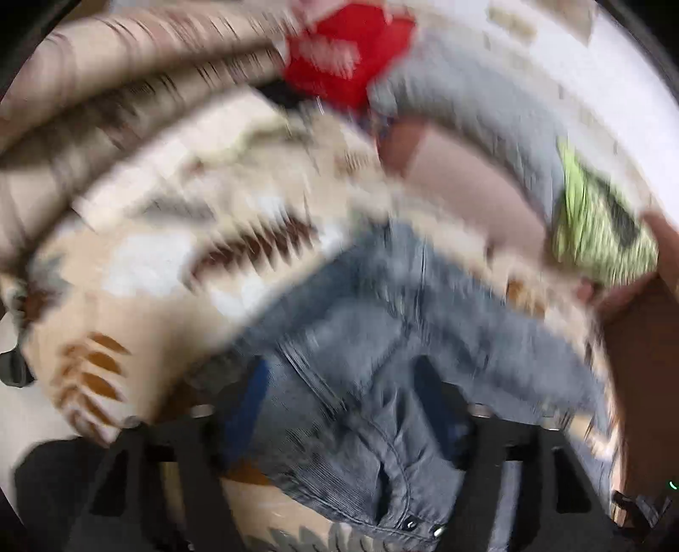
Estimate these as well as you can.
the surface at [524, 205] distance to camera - 503 mm
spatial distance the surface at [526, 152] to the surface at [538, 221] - 177 mm
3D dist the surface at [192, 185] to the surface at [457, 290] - 347 mm
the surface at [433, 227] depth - 439 mm
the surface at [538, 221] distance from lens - 499 mm
